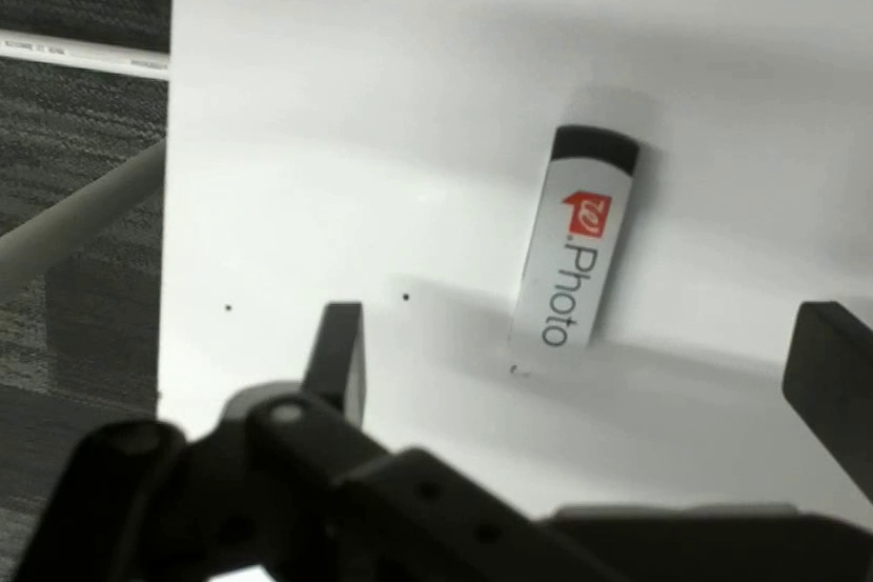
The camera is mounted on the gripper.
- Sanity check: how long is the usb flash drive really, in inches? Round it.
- 2 inches
